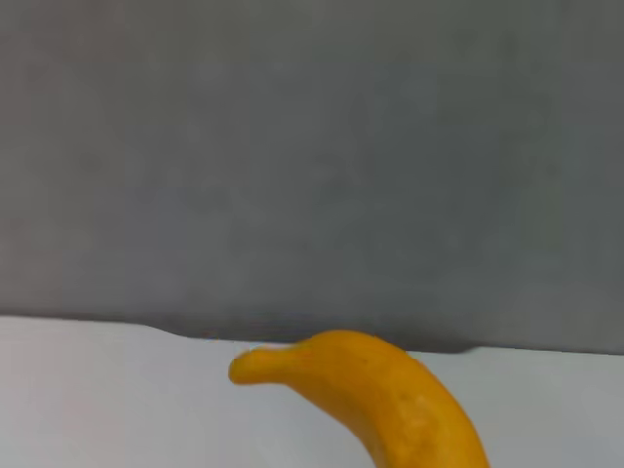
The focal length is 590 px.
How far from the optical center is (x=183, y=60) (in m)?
0.49

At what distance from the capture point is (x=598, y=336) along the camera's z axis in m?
0.69

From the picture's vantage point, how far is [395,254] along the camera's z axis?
606mm

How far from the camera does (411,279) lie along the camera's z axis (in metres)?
0.62

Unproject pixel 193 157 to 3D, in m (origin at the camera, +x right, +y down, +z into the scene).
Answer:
(-0.100, -0.071, 0.529)

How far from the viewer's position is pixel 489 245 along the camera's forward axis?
1.990 ft

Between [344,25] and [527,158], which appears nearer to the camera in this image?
[344,25]

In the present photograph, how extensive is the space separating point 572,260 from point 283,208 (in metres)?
0.31

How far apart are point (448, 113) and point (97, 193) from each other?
31.9cm

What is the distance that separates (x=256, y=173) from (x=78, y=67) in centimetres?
17.0

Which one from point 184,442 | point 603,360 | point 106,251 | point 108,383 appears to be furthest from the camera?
point 603,360

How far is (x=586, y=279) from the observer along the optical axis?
0.65 m

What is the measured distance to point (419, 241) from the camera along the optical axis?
1.978 ft

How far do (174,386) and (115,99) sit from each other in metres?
0.24

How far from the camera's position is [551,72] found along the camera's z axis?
0.52 metres

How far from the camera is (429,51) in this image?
1.661 ft

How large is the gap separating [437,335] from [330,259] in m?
0.16

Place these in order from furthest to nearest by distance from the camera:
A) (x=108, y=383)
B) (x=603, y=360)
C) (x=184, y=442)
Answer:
1. (x=603, y=360)
2. (x=108, y=383)
3. (x=184, y=442)

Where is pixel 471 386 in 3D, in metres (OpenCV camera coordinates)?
(0.165, 0.150, 0.596)

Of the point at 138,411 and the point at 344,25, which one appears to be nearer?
the point at 138,411

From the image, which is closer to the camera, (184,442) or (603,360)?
(184,442)

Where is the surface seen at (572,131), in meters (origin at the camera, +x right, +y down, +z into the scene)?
(0.243, -0.096, 0.546)

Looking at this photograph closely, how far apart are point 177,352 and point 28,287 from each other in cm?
14.7
